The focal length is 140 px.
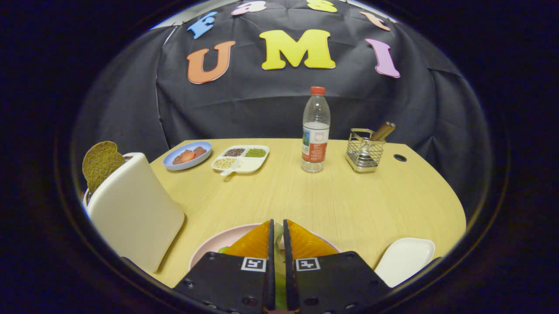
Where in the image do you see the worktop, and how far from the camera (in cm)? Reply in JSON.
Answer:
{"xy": [314, 196], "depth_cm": 27.3}

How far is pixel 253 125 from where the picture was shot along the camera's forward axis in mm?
683

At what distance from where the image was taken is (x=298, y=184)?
0.313 metres

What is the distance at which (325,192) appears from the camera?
11.12 inches

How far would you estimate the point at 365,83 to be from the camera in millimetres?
506

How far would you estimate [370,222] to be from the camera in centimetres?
19.1

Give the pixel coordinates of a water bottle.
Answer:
(316, 130)

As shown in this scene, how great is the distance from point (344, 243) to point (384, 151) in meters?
0.478

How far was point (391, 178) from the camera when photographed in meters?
0.303

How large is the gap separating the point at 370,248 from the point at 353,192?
15.4 cm

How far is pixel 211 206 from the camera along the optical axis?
246mm

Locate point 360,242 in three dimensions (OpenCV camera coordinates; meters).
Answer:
(0.120, 0.148, 0.156)

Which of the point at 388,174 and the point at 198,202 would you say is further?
the point at 388,174

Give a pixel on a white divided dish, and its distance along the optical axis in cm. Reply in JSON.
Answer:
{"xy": [241, 158], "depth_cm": 41.2}

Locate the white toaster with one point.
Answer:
(133, 209)

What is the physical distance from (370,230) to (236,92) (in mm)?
777

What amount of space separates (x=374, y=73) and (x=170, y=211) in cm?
94.2

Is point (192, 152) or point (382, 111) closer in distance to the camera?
point (192, 152)

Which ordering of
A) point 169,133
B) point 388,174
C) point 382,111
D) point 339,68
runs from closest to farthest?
point 388,174 < point 339,68 < point 382,111 < point 169,133

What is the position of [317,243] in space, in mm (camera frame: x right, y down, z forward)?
(27, 77, 91)

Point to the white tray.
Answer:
(404, 259)

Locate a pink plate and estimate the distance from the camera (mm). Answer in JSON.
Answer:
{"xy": [209, 248], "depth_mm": 134}

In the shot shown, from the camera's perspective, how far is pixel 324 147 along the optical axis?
0.328 m
